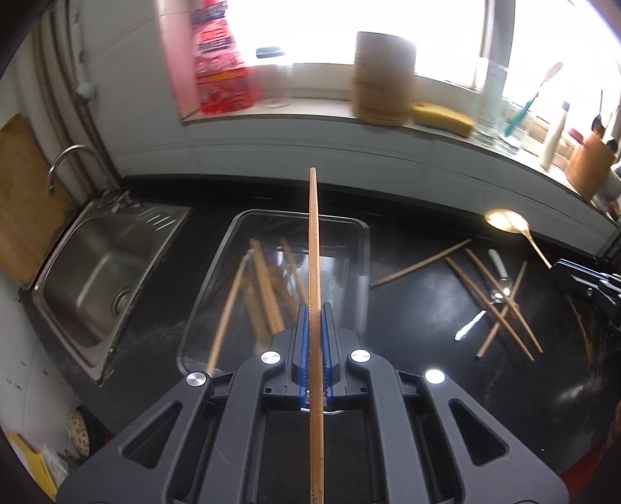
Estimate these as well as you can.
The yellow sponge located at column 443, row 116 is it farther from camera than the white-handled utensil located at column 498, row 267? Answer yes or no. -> No.
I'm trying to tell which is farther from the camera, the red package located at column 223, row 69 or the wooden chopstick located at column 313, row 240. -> The red package.
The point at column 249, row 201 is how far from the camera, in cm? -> Roughly 44.9 cm.
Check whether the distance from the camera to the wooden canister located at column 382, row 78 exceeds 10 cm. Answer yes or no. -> Yes.
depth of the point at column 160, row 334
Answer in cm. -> Roughly 28.4 cm.
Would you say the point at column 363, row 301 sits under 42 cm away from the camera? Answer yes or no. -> Yes.
